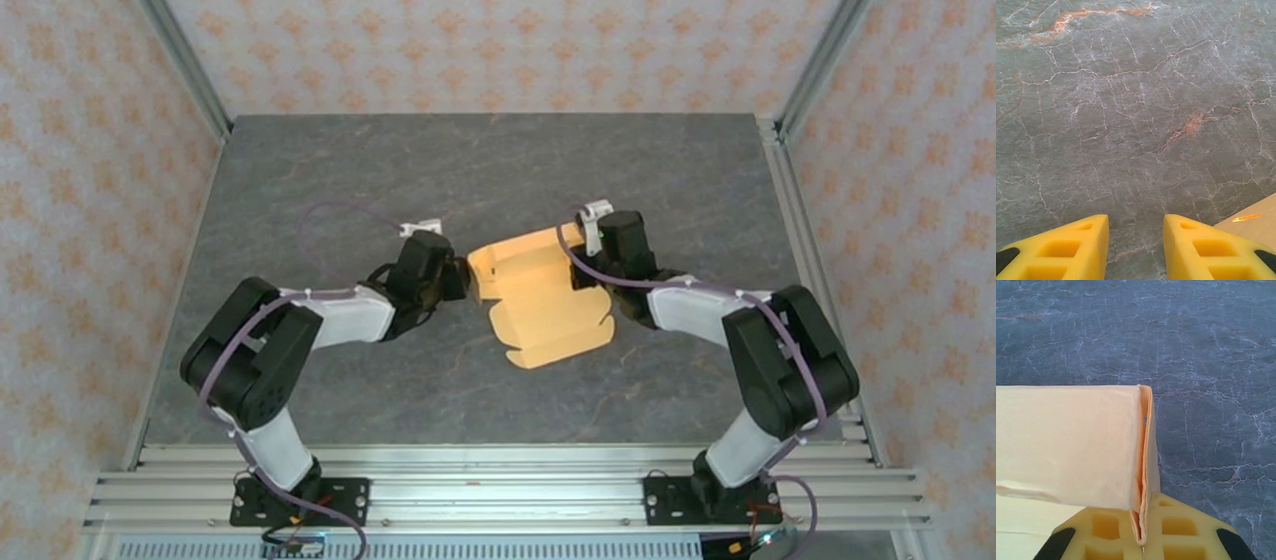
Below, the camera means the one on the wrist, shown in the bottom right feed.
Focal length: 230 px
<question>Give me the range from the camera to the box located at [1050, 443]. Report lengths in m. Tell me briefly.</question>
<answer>Seen from the camera, the box located at [1050, 443] lies at a depth of 0.095 meters.</answer>
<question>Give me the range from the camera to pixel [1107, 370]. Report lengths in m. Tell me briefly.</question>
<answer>Seen from the camera, pixel [1107, 370] lies at a depth of 0.205 meters.</answer>
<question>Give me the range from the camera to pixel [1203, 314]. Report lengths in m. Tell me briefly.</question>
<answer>Seen from the camera, pixel [1203, 314] lies at a depth of 0.221 meters.</answer>
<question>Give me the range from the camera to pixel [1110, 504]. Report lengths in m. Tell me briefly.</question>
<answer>Seen from the camera, pixel [1110, 504] lies at a depth of 0.079 meters.</answer>
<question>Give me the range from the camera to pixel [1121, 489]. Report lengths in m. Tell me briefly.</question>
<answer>Seen from the camera, pixel [1121, 489] lies at a depth of 0.080 meters.</answer>
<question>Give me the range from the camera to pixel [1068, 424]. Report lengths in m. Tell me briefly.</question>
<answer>Seen from the camera, pixel [1068, 424] lies at a depth of 0.096 meters.</answer>
